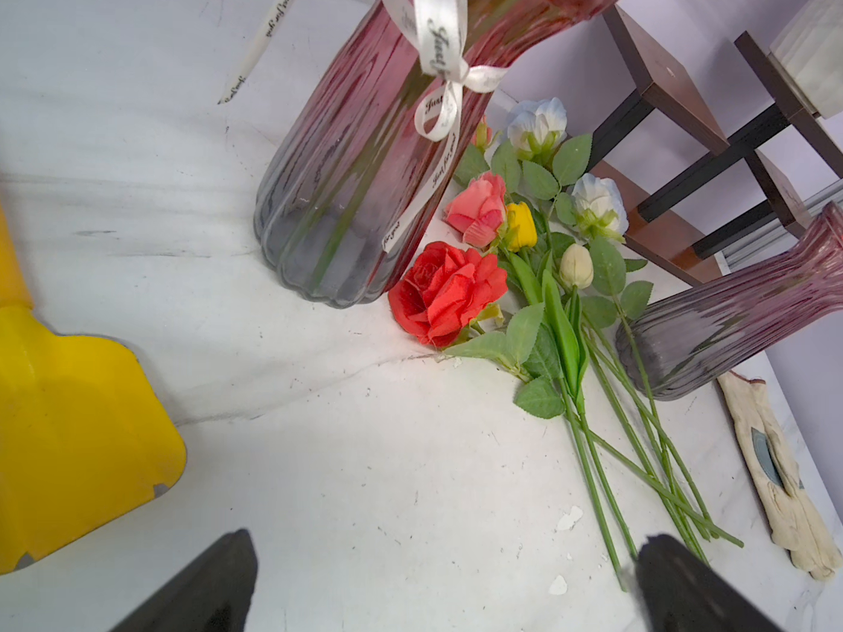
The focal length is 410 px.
If I push the slim ribbed vase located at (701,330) from its right side, will it move away from the centre or toward the centre of the photo? Toward the centre.
If the robot shifts sideways to the camera's left, does it go toward or away from the slim ribbed vase? Away from.
